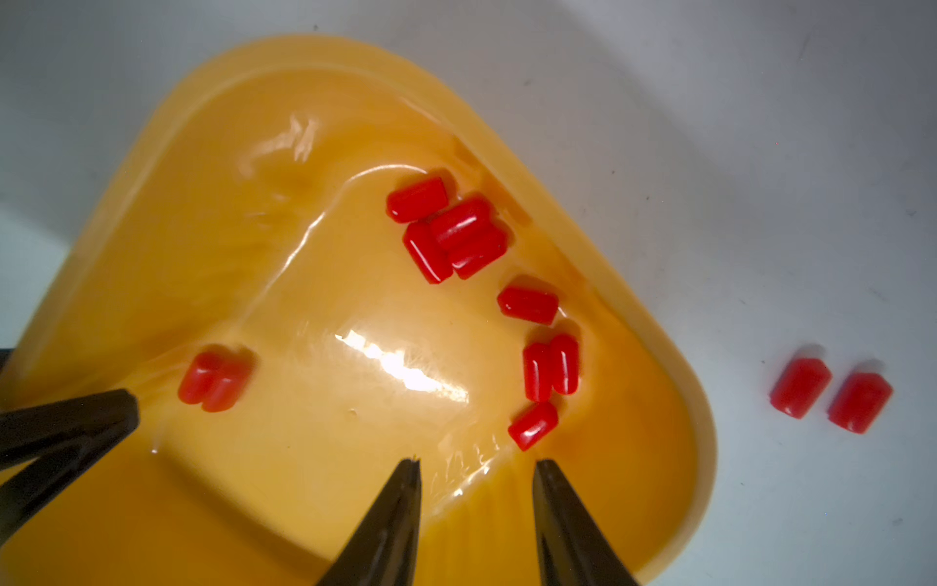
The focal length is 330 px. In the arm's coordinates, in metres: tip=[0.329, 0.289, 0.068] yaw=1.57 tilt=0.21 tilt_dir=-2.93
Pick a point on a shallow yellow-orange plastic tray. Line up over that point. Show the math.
Shallow yellow-orange plastic tray: pixel (238, 242)
Spot straight below the gripper: (477, 377)
Error right in the picture ≈ -0.090 m
Error up in the picture ≈ 0.058 m
Picture right, in the arm's axes = (cos(yaw), sin(yaw)) = (cos(1.57), sin(1.57)) = (0.001, 1.000)
Picture up, in the arm's axes = (-sin(yaw), cos(yaw)) = (-1.000, 0.001)
Move = error right × picture right + error up × picture up = -0.090 × (0.001, 1.000) + 0.058 × (-1.000, 0.001) = (-0.058, -0.090) m
Goal = tip + move = (0.329, 0.289) + (-0.058, -0.090) = (0.271, 0.199) m
Distance to move = √((-0.058)² + (-0.090)²) = 0.107 m
Lined up already (within 0.02 m)? 0.107 ≥ 0.02, so no
